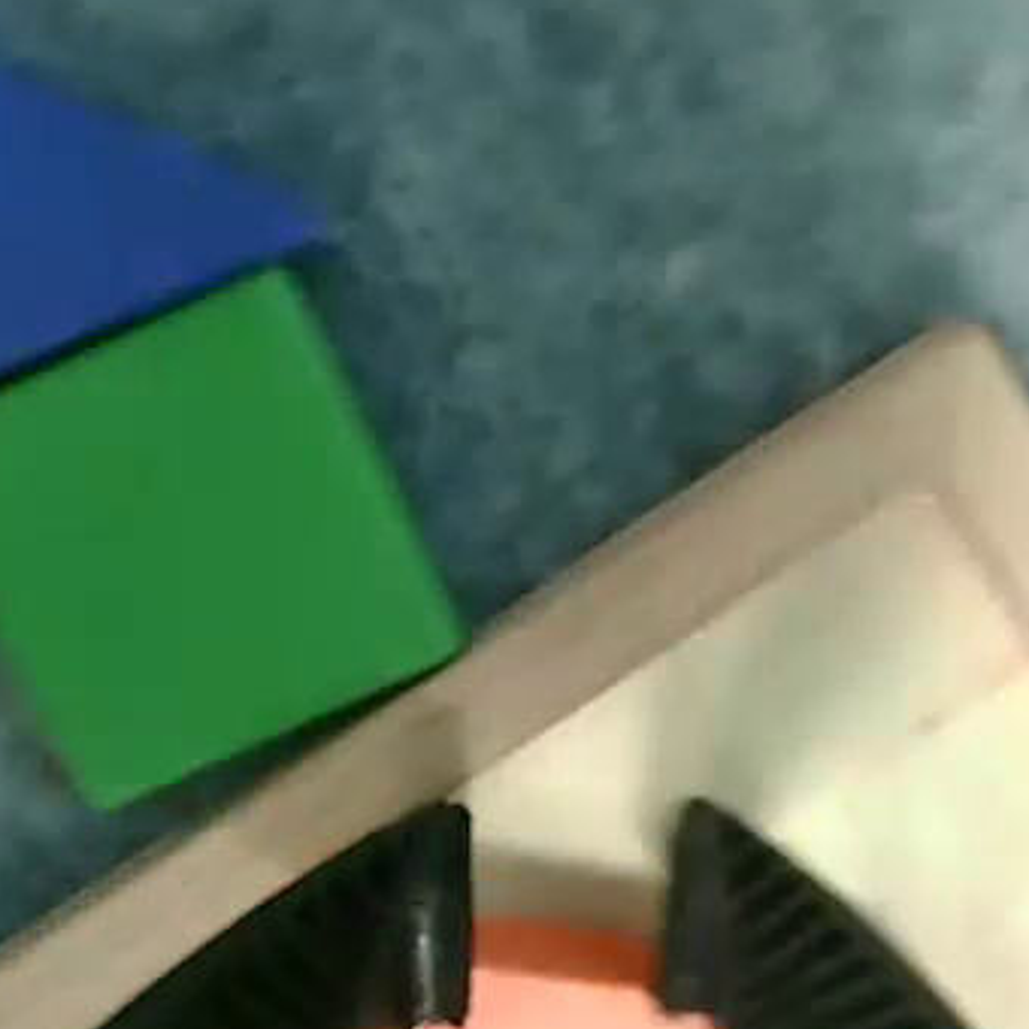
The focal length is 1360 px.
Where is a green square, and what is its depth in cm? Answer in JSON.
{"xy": [174, 522], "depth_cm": 11.3}
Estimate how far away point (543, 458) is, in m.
0.121
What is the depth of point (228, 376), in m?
0.111
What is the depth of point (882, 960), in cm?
10.2
